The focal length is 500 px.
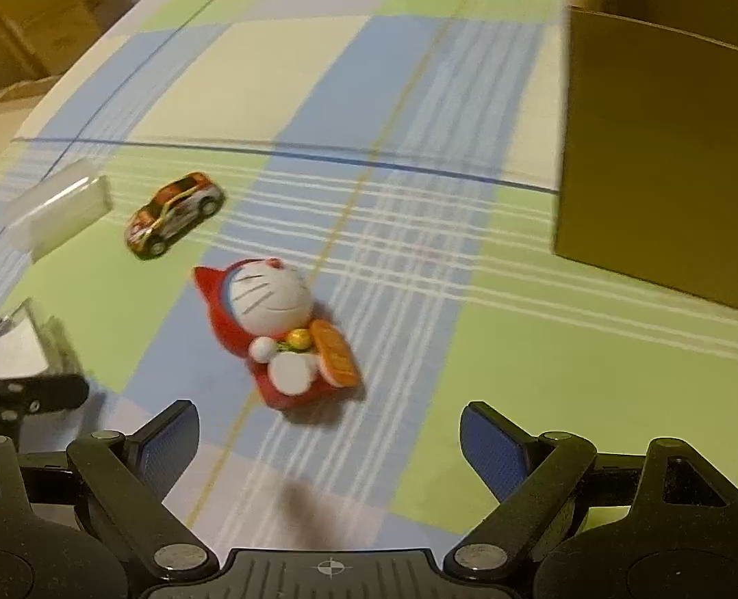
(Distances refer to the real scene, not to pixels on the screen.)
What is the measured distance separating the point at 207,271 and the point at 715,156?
20.4cm

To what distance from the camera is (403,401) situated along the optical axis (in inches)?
8.25

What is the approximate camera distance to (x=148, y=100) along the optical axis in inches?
15.27

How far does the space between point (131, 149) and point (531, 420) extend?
33.7 cm

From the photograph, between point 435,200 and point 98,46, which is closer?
point 435,200

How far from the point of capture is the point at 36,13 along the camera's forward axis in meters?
0.922

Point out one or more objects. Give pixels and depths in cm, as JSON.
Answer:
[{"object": "cat figurine", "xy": [279, 337], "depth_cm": 20.1}]

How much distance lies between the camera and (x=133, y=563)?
5.7 cm

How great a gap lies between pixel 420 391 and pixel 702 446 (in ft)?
0.402

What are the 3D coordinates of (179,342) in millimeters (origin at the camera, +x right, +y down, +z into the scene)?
(-95, 22, 248)

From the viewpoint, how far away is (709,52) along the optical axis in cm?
11.2

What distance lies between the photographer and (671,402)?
0.183 meters

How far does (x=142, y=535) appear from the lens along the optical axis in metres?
0.060

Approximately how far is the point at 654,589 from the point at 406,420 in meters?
0.158

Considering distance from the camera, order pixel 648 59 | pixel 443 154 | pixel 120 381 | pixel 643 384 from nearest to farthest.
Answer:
1. pixel 648 59
2. pixel 643 384
3. pixel 120 381
4. pixel 443 154

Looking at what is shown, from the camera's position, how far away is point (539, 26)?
0.334 meters

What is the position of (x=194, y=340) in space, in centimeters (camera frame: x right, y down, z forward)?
(-8.7, 2.1, 24.6)

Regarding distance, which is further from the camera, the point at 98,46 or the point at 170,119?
the point at 98,46
